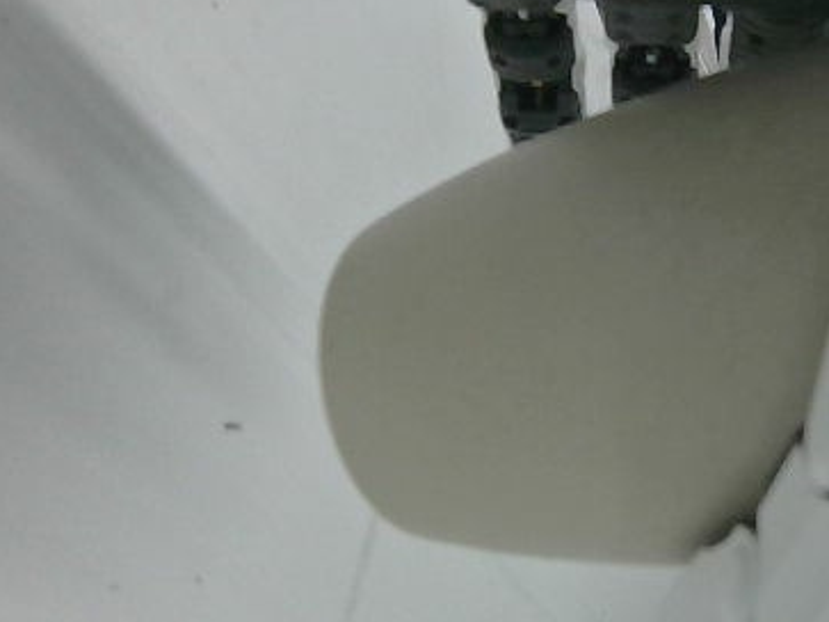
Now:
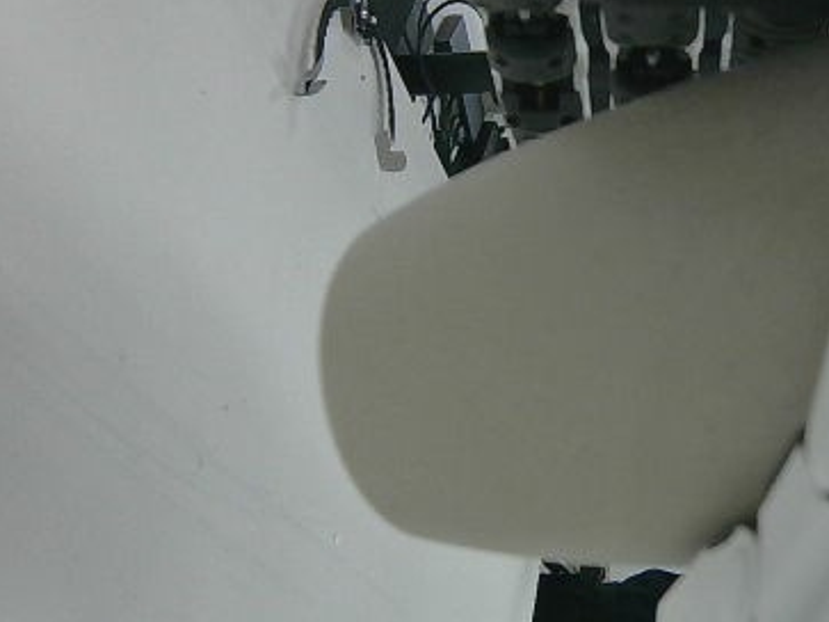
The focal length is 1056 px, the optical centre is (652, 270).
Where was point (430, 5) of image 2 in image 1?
hidden
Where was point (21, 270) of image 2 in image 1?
[564, 569]
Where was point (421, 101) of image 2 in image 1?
hidden
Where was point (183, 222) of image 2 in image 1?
hidden
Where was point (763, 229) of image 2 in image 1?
moved
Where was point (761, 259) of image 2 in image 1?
moved
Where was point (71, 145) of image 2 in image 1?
hidden
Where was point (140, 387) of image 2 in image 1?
out of view
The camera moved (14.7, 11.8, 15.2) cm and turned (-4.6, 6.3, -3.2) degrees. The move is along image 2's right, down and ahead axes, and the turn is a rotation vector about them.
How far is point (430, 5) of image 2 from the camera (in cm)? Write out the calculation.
Match in image 1: hidden, so can't triangulate
Depth ~ 93.4 cm
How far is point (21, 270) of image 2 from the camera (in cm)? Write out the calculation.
Match in image 1: (564, 569)
Lens distortion: small
Corrected for the turn = (564, 569) rotated by (4.6, -6.3, 3.2) degrees = (434, 475)
Parallax in x = 434 - 21 = 413 px
Pixels from centre = 434 - 652 = -218 px
Depth = (focal length * move right - pixels from centre * move ahead) / parallax = (1056 * 14.7 - (-218) * 15.2) / 413 = (15523.2 - (-3313.6)) / 413 = 18836.8 / 413 = 45.6 cm
